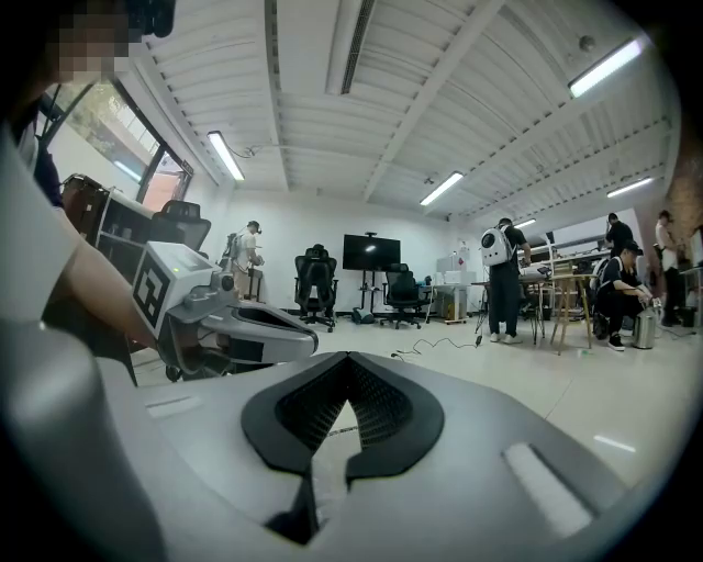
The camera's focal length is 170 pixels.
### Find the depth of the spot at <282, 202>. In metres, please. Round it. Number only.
3.41

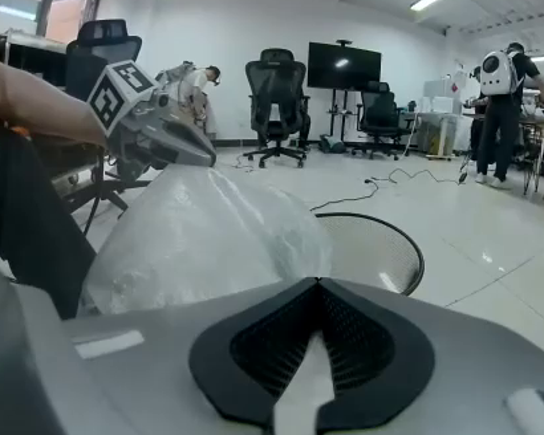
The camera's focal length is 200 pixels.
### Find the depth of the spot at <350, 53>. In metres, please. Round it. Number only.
2.26

